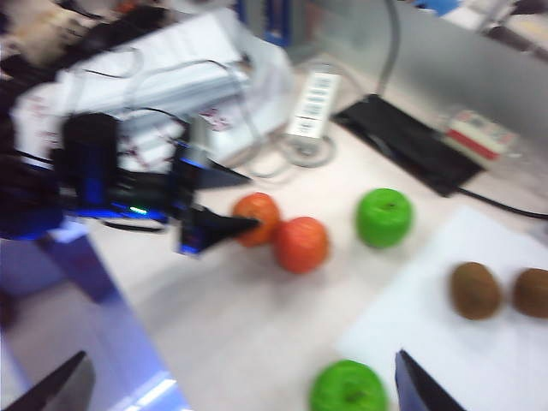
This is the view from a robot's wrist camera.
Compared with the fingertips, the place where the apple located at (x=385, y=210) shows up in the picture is higher.
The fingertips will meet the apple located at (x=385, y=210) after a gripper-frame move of 140 millimeters to the right, 189 millimeters down and 368 millimeters forward.
